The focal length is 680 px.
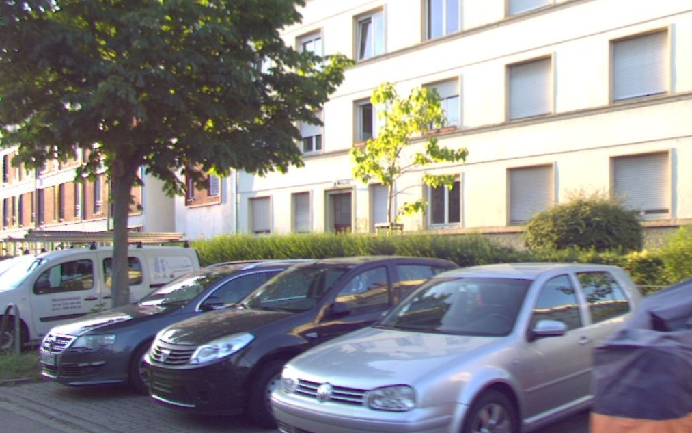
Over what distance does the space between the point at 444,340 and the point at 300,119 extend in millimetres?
6740

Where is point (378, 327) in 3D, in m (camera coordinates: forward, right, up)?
(5.98, 0.29, -0.95)

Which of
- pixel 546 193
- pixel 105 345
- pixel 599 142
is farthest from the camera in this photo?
pixel 546 193

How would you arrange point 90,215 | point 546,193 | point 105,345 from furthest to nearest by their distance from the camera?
point 90,215 → point 546,193 → point 105,345

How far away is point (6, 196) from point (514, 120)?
52.4 meters

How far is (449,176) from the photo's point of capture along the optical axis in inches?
740

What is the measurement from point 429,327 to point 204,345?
2.10 m

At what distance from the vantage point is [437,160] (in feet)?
62.7

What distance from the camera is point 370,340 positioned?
17.4ft

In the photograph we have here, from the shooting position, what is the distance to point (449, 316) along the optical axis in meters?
6.52

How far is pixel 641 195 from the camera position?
55.2 ft

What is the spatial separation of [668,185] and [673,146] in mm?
932

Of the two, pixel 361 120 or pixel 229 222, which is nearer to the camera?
pixel 361 120

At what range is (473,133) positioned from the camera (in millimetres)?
20856

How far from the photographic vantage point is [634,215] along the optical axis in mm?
14704

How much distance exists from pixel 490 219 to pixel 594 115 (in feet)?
14.3

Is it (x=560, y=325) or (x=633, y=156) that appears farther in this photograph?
(x=633, y=156)

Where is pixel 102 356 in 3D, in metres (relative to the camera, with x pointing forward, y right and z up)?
(7.88, -2.65, -1.51)

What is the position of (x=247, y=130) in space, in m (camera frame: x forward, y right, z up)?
(12.44, -1.69, 1.46)

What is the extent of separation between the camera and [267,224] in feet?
96.1

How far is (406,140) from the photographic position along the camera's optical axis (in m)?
19.8

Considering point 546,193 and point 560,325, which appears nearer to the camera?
point 560,325

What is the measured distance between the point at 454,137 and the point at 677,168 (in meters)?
7.30
